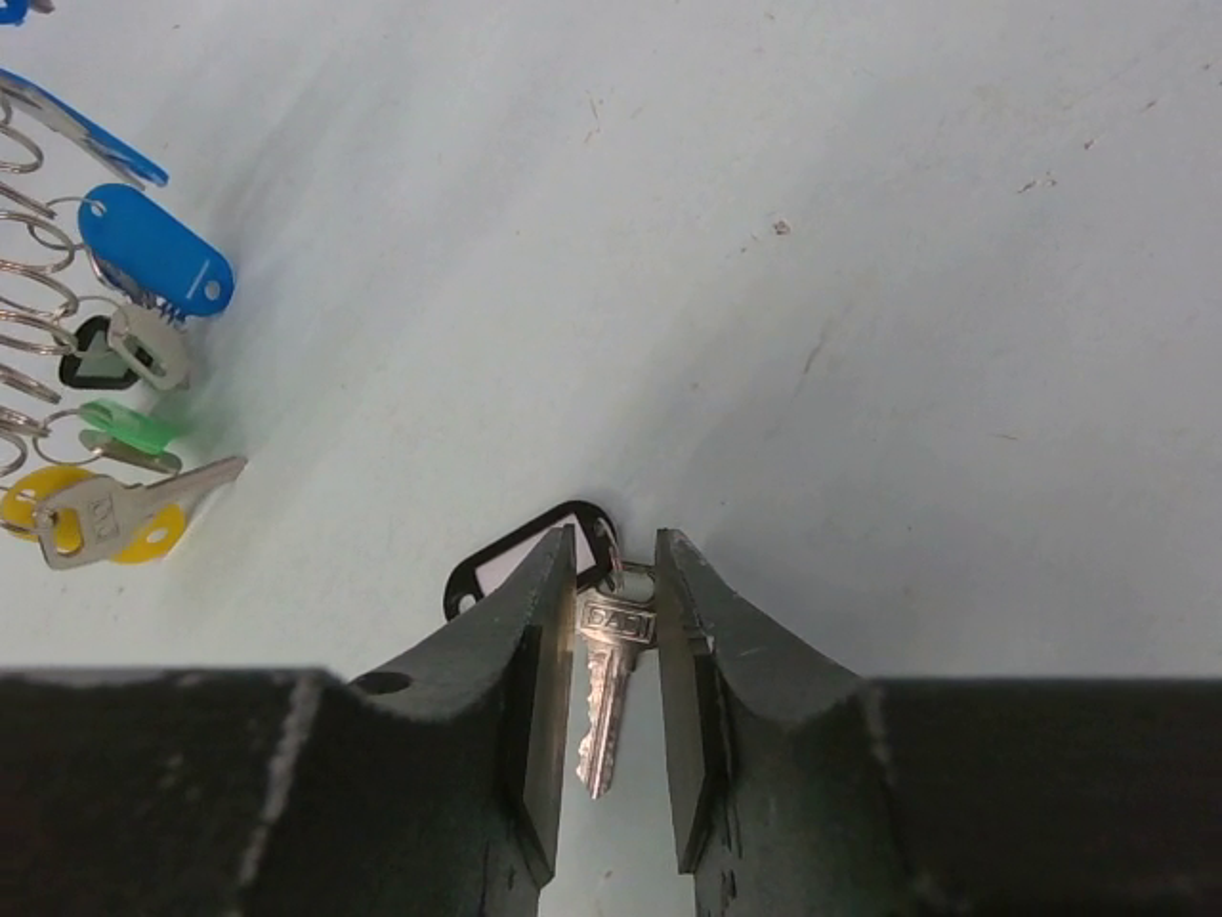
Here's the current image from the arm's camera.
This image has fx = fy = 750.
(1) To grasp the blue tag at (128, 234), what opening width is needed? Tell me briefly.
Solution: Edge to edge, the blue tag at (128, 234) spans 2.2 centimeters.
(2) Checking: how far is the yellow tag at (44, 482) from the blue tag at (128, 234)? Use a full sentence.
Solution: The actual distance between the yellow tag at (44, 482) and the blue tag at (128, 234) is close to 7.5 centimeters.
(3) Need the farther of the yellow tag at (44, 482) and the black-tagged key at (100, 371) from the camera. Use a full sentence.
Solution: From the camera's viewpoint, the farther of the yellow tag at (44, 482) and the black-tagged key at (100, 371) is the black-tagged key.
